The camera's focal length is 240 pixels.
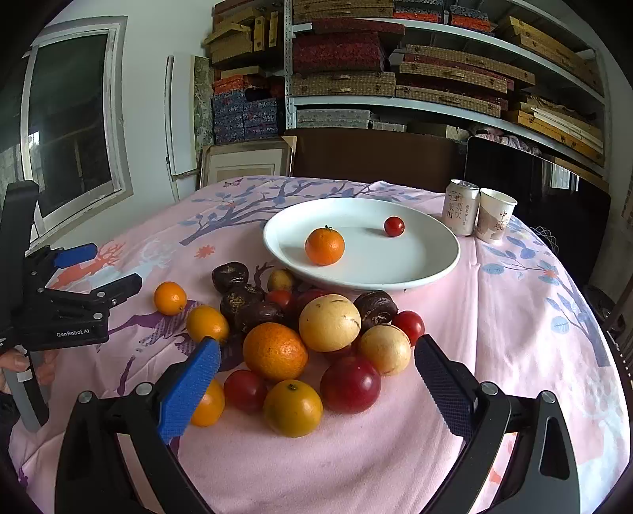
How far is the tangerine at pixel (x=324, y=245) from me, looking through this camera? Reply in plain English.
In this image, the depth of the tangerine at pixel (x=324, y=245) is roughly 0.265 m.
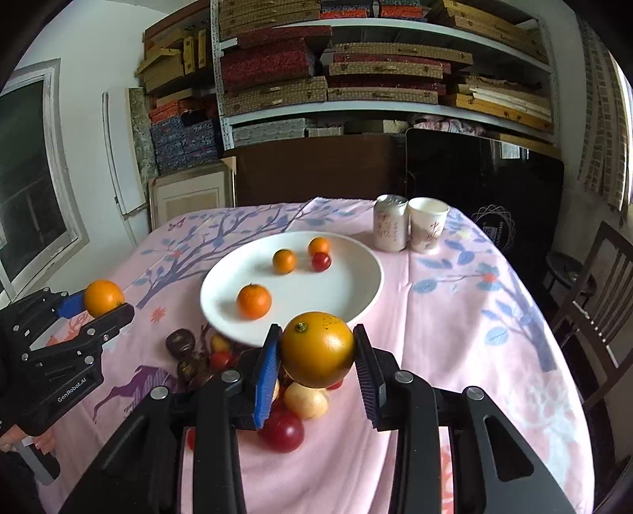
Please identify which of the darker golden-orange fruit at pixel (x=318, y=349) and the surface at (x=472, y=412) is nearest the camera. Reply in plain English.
Depth-wise, of the darker golden-orange fruit at pixel (x=318, y=349) and the surface at (x=472, y=412), the nearer is the surface at (x=472, y=412).
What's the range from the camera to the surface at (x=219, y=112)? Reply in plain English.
The surface at (x=219, y=112) is at a depth of 1.021 m.
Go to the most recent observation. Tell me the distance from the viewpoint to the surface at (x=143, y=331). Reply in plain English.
The distance between the lens and the surface at (x=143, y=331) is 0.297 m.
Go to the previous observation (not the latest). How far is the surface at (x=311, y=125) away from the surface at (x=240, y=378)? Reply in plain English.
The vector from the surface at (x=311, y=125) to the surface at (x=240, y=378) has a length of 1.310 m.
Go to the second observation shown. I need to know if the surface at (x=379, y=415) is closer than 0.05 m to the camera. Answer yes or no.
No
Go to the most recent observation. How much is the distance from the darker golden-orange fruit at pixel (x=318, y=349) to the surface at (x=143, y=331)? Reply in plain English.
In the real scene, the darker golden-orange fruit at pixel (x=318, y=349) and the surface at (x=143, y=331) are separated by 0.341 m, point to point.
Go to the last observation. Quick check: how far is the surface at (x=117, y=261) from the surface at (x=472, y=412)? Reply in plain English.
The actual distance between the surface at (x=117, y=261) and the surface at (x=472, y=412) is close to 1.650 m.
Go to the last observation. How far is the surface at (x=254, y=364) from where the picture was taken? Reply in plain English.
The picture puts the surface at (x=254, y=364) at a depth of 0.086 m.
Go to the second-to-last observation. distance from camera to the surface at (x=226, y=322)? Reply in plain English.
The camera is separated from the surface at (x=226, y=322) by 0.190 m.
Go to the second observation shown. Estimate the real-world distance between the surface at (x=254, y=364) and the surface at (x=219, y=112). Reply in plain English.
The estimated distance from the surface at (x=219, y=112) to the surface at (x=254, y=364) is 1.370 m.
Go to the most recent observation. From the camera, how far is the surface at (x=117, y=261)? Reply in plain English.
Measured from the camera, the surface at (x=117, y=261) is 1.109 m away.
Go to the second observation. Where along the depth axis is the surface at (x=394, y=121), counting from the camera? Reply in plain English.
The camera sees the surface at (x=394, y=121) at a depth of 1.012 m.
